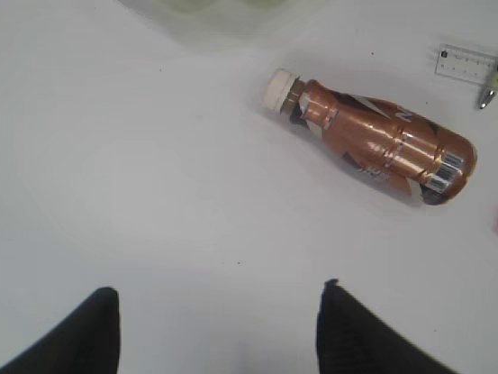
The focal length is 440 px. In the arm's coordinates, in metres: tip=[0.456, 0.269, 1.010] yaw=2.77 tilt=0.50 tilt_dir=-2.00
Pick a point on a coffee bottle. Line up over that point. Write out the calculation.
Coffee bottle: at (381, 145)
Where the gripper would land: (204, 280)
Offset right in the picture ~ 0.130 m
Offset up in the picture ~ 0.102 m
Picture right, in the arm's axes = (cos(yaw), sin(yaw)) = (cos(2.77), sin(2.77)) = (-0.932, 0.363)
Picture up, in the arm's axes = (-sin(yaw), cos(yaw)) = (-0.363, -0.932)
Move = offset right * picture right + offset up * picture up = 0.130 * (-0.932, 0.363) + 0.102 * (-0.363, -0.932) = (-0.158, -0.048) m
Goal = tip + move = (0.456, 0.269) + (-0.158, -0.048) = (0.298, 0.221) m
Distance to move = sqrt((-0.158)**2 + (-0.048)**2) = 0.165 m
Already lined up (within 0.02 m)? 0.165 >= 0.02, so no
